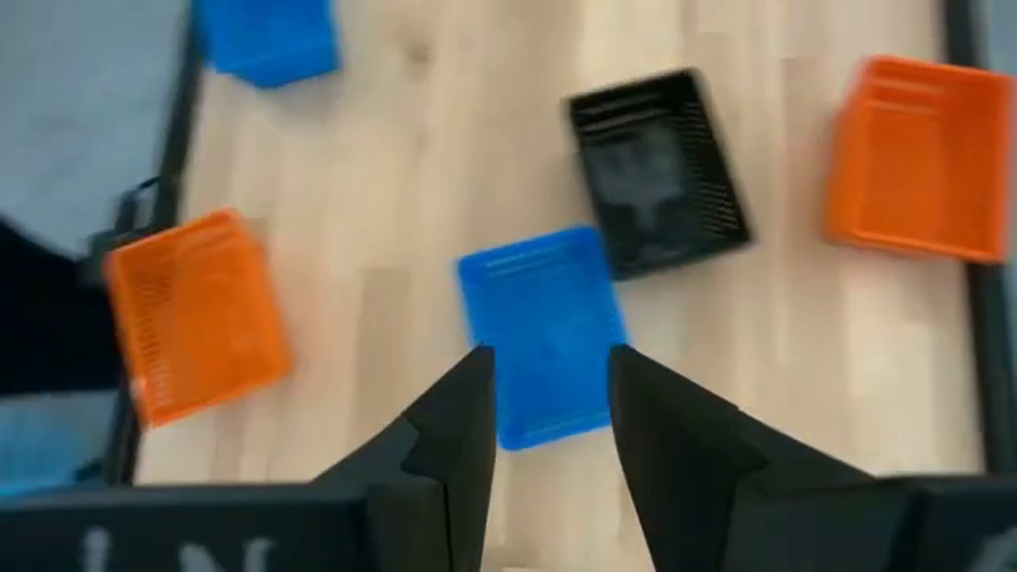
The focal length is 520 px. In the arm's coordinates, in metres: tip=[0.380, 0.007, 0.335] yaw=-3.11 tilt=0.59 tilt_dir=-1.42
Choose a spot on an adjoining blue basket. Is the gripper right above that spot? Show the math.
Adjoining blue basket: at (541, 332)
Where the gripper would land: (552, 397)
Error right in the image ≈ -0.010 m
Error up in the image ≈ 0.055 m
Image right, in the arm's axes = (cos(yaw), sin(yaw)) = (cos(-3.11), sin(-3.11)) = (-1.000, -0.032)
Image up, in the arm's axes = (-sin(yaw), cos(yaw)) = (0.032, -1.000)
Move = error right × image right + error up × image up = -0.010 × (-1.000, -0.032) + 0.055 × (0.032, -1.000) = (0.012, -0.055) m
Goal = tip + move = (0.380, 0.007) + (0.012, -0.055) = (0.392, -0.048) m
Distance to move = √(0.012² + (-0.055)²) = 0.056 m
Lined up (within 0.02 m)? 0.056 ≥ 0.02, so no
